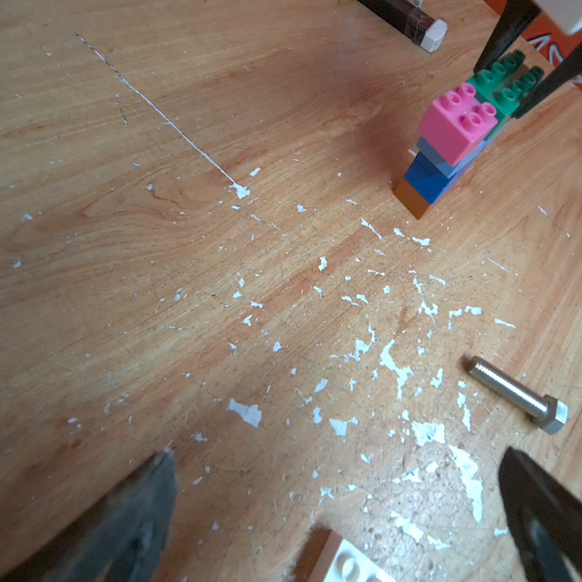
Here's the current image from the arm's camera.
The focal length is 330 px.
**Question:** Using top-left origin pixel coordinates, which of the pink brick @ (459, 120) or the bolt @ (546, 409) has the maximum vertical coordinate?
(A) the bolt (B) the pink brick
**Answer:** A

**Question:** In photo terms, if a rope tied to the pink brick @ (459, 120) is pulled leftwards, does the pink brick @ (459, 120) move toward the centre or away from the centre?
(A) away from the centre (B) toward the centre
**Answer:** B

